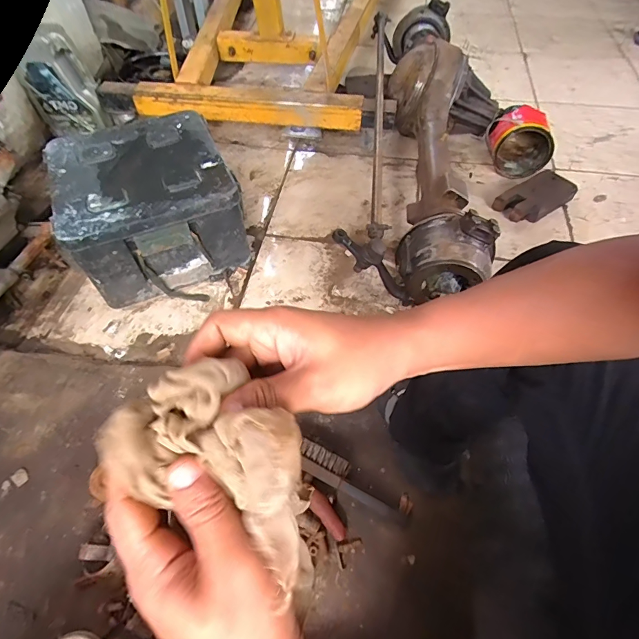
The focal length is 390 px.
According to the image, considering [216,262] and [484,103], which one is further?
[484,103]

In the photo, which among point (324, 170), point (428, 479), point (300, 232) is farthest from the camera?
point (324, 170)

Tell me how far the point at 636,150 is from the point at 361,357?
1.31m

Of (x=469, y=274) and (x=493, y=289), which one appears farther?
(x=469, y=274)

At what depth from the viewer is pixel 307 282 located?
0.94 m

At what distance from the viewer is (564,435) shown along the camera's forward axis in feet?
1.11

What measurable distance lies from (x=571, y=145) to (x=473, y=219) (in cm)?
71.6

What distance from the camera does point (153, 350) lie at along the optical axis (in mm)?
833

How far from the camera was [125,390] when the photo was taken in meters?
0.76

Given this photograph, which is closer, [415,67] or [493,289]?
[493,289]

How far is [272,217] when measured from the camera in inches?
42.18

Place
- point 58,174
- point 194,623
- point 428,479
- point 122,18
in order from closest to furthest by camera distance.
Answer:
point 194,623 → point 428,479 → point 58,174 → point 122,18

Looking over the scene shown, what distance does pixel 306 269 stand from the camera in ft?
3.16

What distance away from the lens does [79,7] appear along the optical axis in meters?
1.16

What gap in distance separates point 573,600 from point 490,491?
12.31 inches

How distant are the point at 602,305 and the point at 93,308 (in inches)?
37.40

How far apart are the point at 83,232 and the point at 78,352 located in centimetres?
26.4

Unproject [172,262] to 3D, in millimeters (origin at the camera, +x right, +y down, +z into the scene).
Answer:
(-337, -130, 892)

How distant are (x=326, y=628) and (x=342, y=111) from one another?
1144 mm

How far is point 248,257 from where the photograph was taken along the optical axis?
96.2 centimetres

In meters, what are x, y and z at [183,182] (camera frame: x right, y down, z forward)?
(-0.282, -0.283, 0.807)

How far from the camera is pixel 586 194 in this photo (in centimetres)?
103.3

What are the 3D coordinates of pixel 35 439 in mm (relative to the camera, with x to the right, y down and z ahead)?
(-518, 218, 711)
